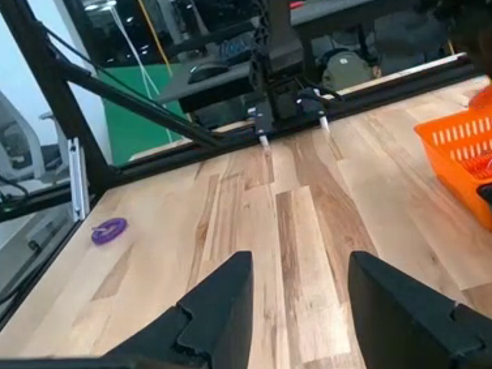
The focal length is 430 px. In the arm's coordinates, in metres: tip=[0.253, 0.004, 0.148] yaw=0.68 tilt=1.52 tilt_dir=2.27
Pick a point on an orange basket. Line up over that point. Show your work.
Orange basket: at (461, 136)
Spot straight below the gripper: below the picture
Gap right in the picture: about 0.166 m
Gap up in the picture: about 0.342 m
Picture right, in the arm's axes = (cos(yaw), sin(yaw)) = (cos(0.68), sin(0.68)) = (0.778, 0.629)
Picture up, in the arm's axes = (-sin(yaw), cos(yaw)) = (-0.629, 0.778)
Move = gap right * picture right + gap up * picture up = 0.166 * (0.778, 0.629) + 0.342 * (-0.629, 0.778) = (-0.086, 0.370) m
New position = tip + move = (0.253, 0.004) + (-0.086, 0.370) = (0.167, 0.374) m
Distance to move = sqrt((-0.086)^2 + 0.370^2) = 0.380 m
Already lined up (within 0.02 m)? 0.380 >= 0.02, so no
